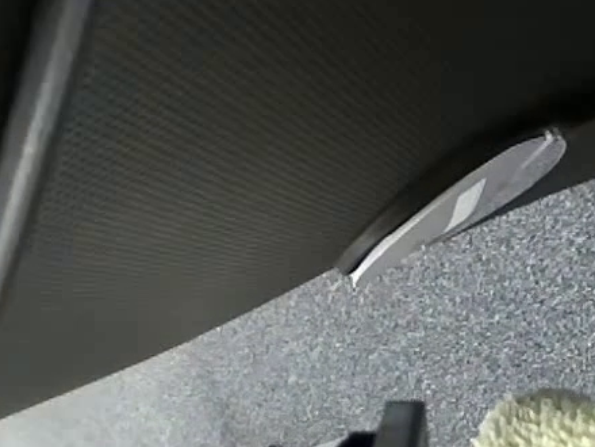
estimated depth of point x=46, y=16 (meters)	0.195
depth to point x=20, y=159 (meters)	0.222
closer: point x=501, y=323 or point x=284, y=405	point x=501, y=323
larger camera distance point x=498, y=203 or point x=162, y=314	point x=498, y=203
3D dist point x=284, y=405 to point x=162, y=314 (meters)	2.039
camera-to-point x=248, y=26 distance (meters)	0.221
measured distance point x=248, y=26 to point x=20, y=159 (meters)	0.058
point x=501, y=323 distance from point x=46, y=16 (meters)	1.444
